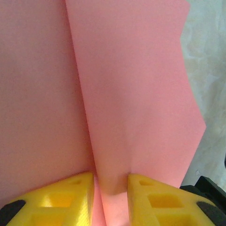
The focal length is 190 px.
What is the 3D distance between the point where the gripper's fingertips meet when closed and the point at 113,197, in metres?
0.015

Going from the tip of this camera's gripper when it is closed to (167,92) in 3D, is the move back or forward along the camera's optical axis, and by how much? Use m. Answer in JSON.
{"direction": "forward", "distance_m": 0.020}

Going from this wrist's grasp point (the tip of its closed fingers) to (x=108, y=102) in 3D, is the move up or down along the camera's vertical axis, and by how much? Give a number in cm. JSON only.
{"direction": "up", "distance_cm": 4.0}

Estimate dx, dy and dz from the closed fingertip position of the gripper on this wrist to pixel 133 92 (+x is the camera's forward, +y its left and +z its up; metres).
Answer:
(0.000, -0.011, 0.045)

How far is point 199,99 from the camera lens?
0.144 meters

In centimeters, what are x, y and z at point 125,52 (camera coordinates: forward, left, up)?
(8.4, -0.5, 2.7)

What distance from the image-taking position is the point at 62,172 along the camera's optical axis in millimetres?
82

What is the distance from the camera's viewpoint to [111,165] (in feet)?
0.318

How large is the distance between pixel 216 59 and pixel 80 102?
0.117m

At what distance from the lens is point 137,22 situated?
8.3 centimetres

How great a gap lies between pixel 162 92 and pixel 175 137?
0.143ft

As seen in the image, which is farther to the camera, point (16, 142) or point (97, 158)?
point (97, 158)

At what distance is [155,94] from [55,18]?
0.066 metres

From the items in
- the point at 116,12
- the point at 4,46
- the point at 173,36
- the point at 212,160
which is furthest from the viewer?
the point at 212,160

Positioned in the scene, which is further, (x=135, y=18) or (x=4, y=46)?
(x=135, y=18)

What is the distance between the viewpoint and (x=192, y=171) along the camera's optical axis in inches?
7.26

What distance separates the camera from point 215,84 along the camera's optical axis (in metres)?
0.154

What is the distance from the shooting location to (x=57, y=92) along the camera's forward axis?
6.9 cm

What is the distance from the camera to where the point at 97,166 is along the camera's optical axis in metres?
0.094

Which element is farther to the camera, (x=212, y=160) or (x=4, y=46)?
(x=212, y=160)

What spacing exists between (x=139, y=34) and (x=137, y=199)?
70 millimetres

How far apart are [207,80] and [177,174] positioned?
0.080 metres

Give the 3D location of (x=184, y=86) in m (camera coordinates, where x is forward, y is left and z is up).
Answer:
(0.125, -0.048, 0.017)

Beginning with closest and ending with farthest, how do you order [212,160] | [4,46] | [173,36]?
[4,46] < [173,36] < [212,160]

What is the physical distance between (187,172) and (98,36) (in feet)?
0.509

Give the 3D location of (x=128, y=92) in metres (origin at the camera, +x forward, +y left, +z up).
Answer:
(0.091, -0.007, 0.010)

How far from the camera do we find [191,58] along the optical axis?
0.390ft
